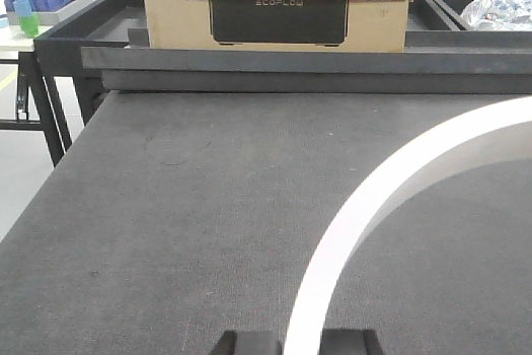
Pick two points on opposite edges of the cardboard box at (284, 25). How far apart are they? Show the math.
Actual span ≈ 46.0 cm
Opposite edges: (148, 25), (405, 25)
Span in the image = 405 − 148 = 257 px
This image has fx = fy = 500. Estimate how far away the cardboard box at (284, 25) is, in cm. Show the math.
Distance from the camera = focal length × actual span ÷ span in the image = 500 × 46.0 ÷ 257 = 89.5 cm
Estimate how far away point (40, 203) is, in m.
0.65
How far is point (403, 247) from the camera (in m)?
0.57
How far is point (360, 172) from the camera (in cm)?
71.2
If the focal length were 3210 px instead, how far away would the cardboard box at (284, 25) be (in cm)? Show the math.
Distance from the camera = focal length × actual span ÷ span in the image = 3210 × 46.0 ÷ 257 = 574.6 cm
